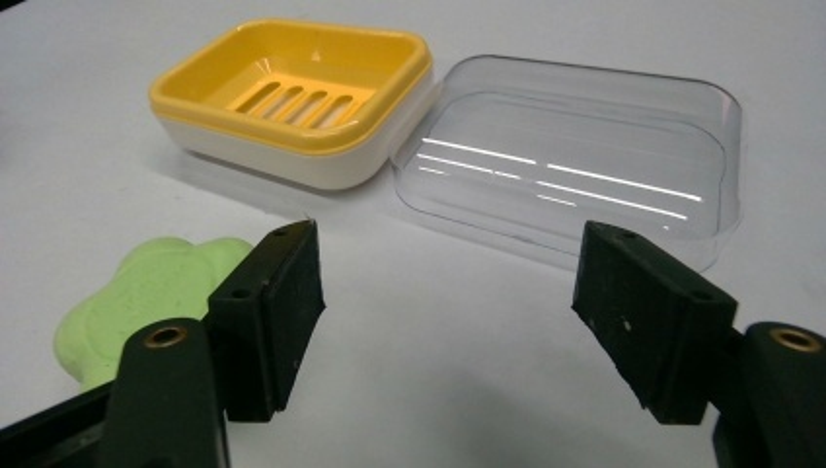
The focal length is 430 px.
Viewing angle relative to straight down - 41 degrees
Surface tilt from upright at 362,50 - 12 degrees
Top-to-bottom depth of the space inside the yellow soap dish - 29 mm
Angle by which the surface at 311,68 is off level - 51 degrees
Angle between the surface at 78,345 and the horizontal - 27 degrees
